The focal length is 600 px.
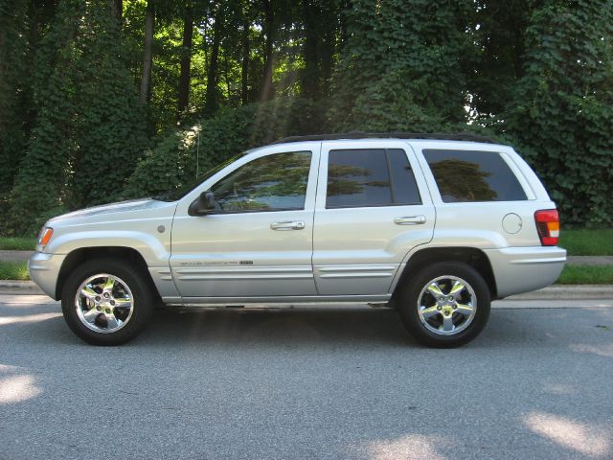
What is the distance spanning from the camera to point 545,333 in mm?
6227

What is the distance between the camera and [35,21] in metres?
19.1

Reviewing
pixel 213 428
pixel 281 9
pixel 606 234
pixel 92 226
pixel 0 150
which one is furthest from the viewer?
pixel 281 9

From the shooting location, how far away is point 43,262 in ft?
18.3

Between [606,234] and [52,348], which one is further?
[606,234]

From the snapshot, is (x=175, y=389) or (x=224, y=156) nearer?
(x=175, y=389)

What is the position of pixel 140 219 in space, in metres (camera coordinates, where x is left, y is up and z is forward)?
(1.53, 0.09, 5.52)

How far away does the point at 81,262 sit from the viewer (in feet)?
18.9

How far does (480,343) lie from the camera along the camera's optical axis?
19.2 feet

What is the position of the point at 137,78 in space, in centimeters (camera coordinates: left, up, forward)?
(632, 568, 2245)

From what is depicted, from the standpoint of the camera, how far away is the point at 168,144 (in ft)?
46.5

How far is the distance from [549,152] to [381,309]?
762 cm

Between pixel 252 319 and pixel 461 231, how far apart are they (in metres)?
2.53

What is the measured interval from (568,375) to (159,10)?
19.1 m

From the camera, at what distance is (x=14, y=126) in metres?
17.7

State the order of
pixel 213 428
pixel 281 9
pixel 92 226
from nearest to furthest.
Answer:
1. pixel 213 428
2. pixel 92 226
3. pixel 281 9

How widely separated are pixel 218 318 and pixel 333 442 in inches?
132

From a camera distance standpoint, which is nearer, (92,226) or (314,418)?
(314,418)

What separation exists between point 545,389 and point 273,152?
3117 millimetres

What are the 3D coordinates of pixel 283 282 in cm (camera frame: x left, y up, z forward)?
(21, -48, 551)

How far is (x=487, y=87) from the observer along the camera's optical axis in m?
16.0

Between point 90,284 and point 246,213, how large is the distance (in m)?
1.59

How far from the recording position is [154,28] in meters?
22.5
